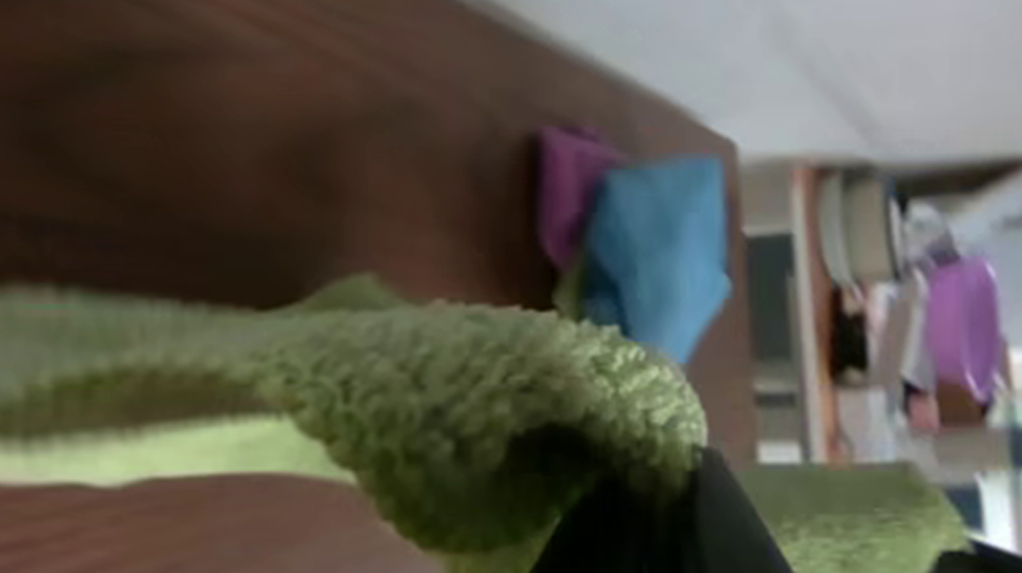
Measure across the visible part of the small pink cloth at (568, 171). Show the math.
True size: about 7.7 cm
Edges: (538, 234), (588, 132)
Size in the image = sqrt((588 - 538)^2 + (234 - 132)^2) = 114 px
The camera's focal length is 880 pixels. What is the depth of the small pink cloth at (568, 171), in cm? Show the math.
Distance from the camera = focal length * true size / size in the image = 880 * 7.7 / 114 = 59.4 cm
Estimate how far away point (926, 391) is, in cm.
182.9
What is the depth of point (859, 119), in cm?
107.6
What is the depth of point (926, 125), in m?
1.154
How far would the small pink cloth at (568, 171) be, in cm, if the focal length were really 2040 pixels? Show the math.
Distance from the camera = focal length * true size / size in the image = 2040 * 7.7 / 114 = 137.8 cm
